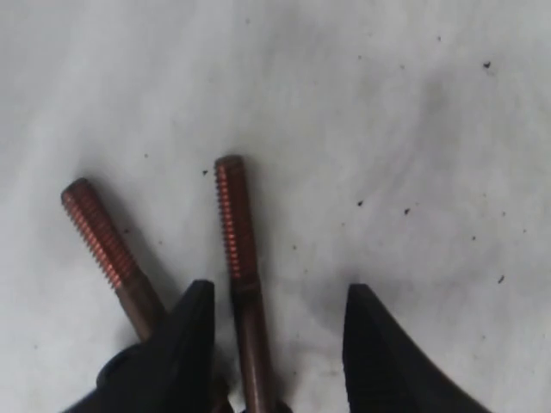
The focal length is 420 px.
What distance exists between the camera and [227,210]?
118 millimetres

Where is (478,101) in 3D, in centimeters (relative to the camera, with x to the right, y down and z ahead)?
(5.4, -2.3, 11.5)

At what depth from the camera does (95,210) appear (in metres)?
0.117

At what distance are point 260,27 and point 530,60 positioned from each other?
0.233 ft

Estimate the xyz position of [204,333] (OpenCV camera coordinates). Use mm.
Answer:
(-18, 36, 106)

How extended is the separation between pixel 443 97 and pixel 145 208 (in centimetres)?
9.1

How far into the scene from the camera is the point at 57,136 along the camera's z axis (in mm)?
124

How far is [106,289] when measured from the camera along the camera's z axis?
0.134 m

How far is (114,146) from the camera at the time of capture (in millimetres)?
124

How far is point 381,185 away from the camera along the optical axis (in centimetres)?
12.4

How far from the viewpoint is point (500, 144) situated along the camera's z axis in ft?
0.387

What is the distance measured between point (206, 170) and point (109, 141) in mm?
29

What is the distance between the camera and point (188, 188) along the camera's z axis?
0.126 metres

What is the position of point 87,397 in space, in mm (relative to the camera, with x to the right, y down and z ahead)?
(-32, 35, 72)

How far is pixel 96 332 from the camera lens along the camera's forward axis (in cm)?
13.9

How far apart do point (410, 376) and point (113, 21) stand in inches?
4.32

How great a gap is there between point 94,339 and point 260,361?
57 millimetres

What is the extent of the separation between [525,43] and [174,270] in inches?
4.60
